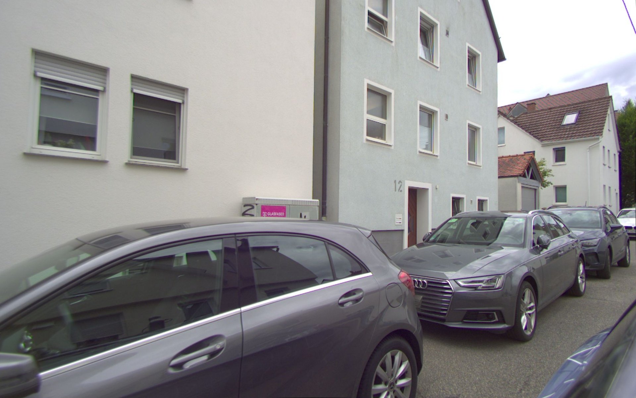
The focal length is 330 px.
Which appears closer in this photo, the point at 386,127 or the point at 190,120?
the point at 190,120

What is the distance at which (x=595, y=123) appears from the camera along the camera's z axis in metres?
21.1

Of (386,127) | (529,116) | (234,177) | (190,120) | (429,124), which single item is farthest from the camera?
(529,116)

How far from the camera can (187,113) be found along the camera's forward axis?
5434 mm

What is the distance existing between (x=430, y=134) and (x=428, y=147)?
479 millimetres

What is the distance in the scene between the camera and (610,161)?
21.5 m

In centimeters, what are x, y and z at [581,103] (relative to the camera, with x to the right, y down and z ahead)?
(1909, -626, 2346)

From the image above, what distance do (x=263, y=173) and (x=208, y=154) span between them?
43.5 inches

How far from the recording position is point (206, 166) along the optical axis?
558cm

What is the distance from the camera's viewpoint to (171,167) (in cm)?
518

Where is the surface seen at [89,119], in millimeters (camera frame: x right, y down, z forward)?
(-3254, -1051, 4768)

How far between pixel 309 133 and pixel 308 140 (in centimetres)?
148

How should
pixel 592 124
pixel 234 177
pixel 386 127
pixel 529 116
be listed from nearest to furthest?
pixel 234 177
pixel 386 127
pixel 592 124
pixel 529 116

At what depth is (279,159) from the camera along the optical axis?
6.55 metres

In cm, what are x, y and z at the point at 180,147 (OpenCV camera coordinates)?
(-220, -76, 542)

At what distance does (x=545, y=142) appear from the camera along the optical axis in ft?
74.3

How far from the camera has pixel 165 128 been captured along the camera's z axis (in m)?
5.37

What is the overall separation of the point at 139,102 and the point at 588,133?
25.6 metres

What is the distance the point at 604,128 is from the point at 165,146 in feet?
83.9

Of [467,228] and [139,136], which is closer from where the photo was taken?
[139,136]

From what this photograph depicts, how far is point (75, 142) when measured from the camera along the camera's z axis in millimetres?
4569

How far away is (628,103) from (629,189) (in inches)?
298
